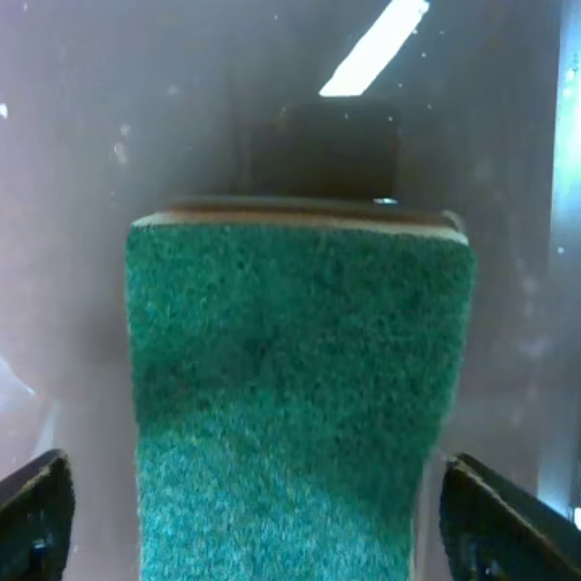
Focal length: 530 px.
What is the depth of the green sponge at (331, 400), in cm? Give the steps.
Actual span ≈ 5.4 cm
Endpoints: (136, 400), (451, 400)
Span in the image = 451 − 136 = 315 px
Depth = focal length × actual span / span in the image = 530 × 5.4 / 315 = 9.1 cm
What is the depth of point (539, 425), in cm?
11.4
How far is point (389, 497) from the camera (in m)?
0.091
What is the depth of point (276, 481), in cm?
9.3
